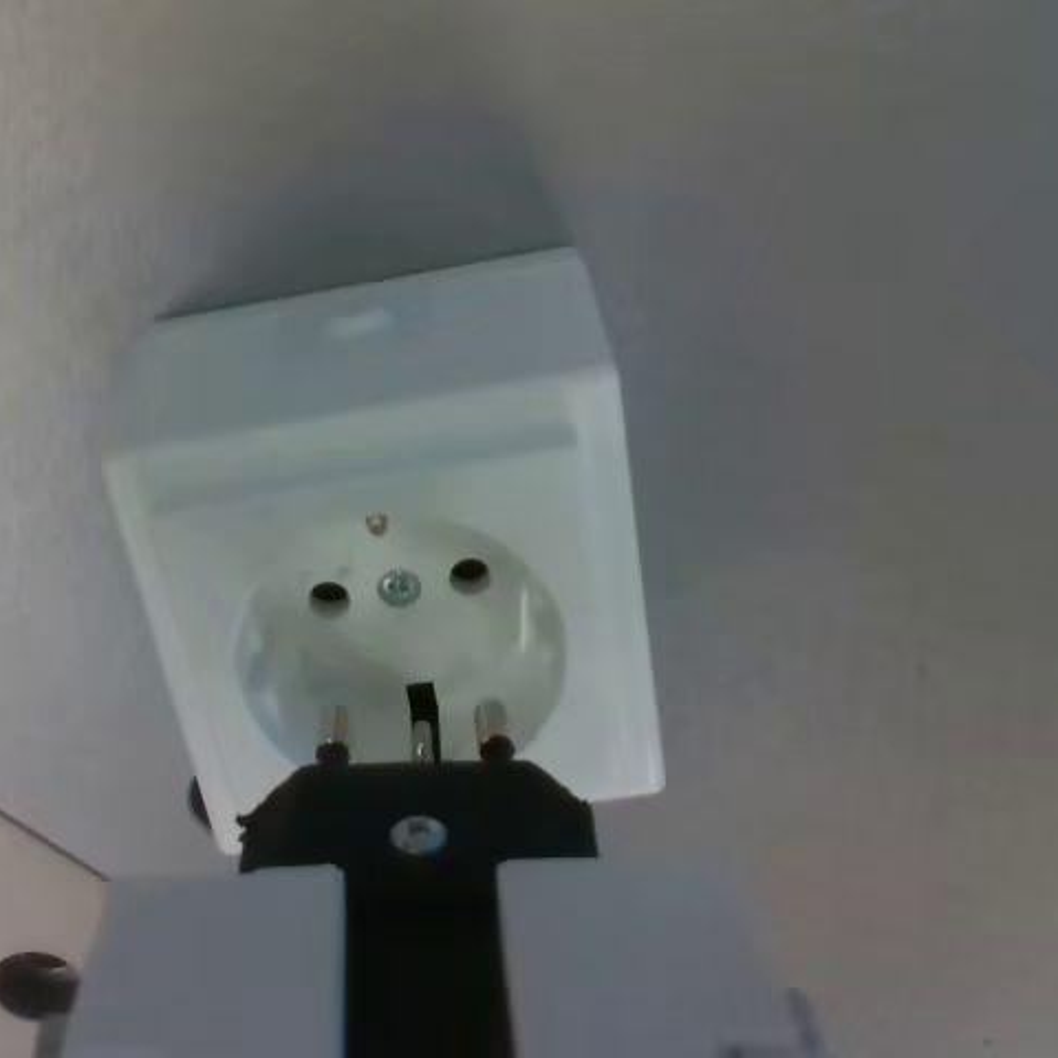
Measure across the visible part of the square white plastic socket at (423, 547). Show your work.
True size ≈ 5.8 cm
Endpoints: (140, 587), (633, 518)
Size in the image = √((633 - 140)² + (587 - 518)²) = 498 px
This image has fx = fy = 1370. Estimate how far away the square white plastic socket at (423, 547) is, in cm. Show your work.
Distance from the camera = focal length × true size / size in the image = 1370 × 5.8 / 498 = 16.0 cm
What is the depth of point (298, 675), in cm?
17.5
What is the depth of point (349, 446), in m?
0.15
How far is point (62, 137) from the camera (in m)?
0.18
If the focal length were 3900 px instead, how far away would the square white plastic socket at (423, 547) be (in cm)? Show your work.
Distance from the camera = focal length × true size / size in the image = 3900 × 5.8 / 498 = 45.4 cm
